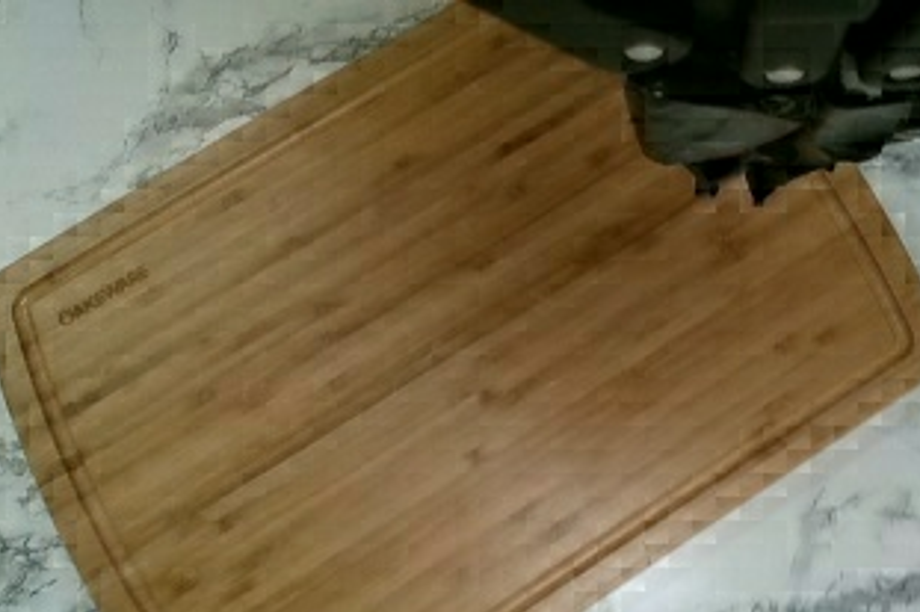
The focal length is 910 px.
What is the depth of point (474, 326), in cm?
44.9
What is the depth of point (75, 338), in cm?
45.2
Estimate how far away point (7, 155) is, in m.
0.485
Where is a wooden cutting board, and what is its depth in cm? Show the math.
Position in the image: (412, 365)
Edge pixels: (302, 95), (602, 594)
Span in the image = √((602 − 302)² + (594 − 95)²) = 582 px
Physical span ≈ 29.4 cm
Distance from the camera = focal length × physical span / span in the image = 910 × 29.4 / 582 = 46.0 cm
